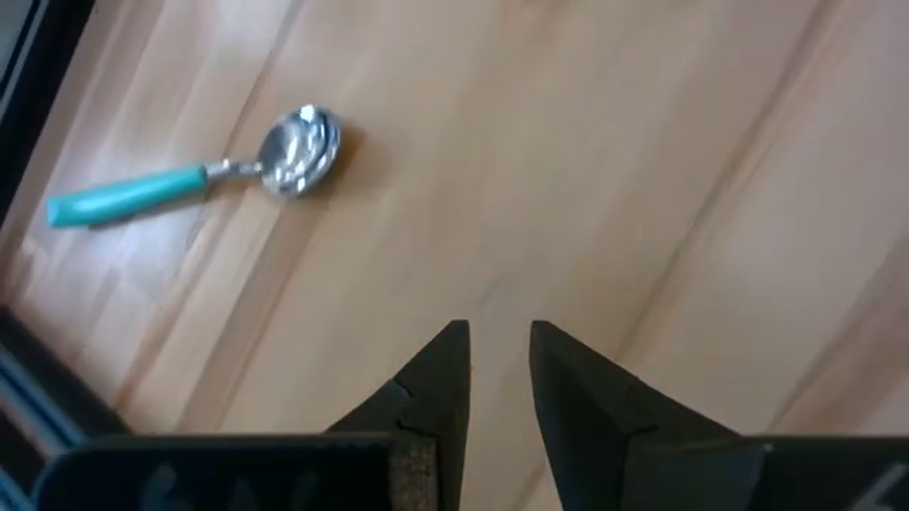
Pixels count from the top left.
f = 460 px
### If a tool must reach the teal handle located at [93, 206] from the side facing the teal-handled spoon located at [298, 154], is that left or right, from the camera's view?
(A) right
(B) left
(A)

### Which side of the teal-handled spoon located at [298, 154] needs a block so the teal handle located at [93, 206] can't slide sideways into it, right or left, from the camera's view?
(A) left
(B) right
(A)

